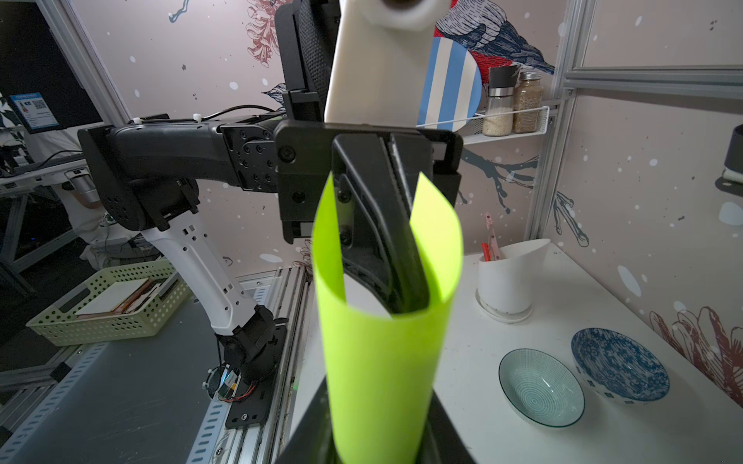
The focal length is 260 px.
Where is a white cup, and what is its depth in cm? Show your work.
Location: (509, 276)
Edge pixels: (496, 319), (517, 243)
Size in pixels = √((517 - 496)² + (319 - 243)²) = 79 px
True size ≈ 16.2 cm
Distance = focal length × true size / size in pixels = 260 × 16.2 / 79 = 53.3 cm
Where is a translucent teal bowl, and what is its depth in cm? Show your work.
Location: (540, 385)
Edge pixels: (521, 413), (561, 363)
Size in pixels = √((561 - 521)² + (413 - 363)²) = 64 px
True size ≈ 10.1 cm
Distance = focal length × true size / size in pixels = 260 × 10.1 / 64 = 41.0 cm
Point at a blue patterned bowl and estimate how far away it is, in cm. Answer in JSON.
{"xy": [620, 369], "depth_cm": 44.2}
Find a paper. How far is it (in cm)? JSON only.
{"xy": [120, 290], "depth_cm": 76.4}
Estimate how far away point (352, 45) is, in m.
0.11
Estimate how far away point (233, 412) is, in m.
0.47
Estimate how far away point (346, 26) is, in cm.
10.8
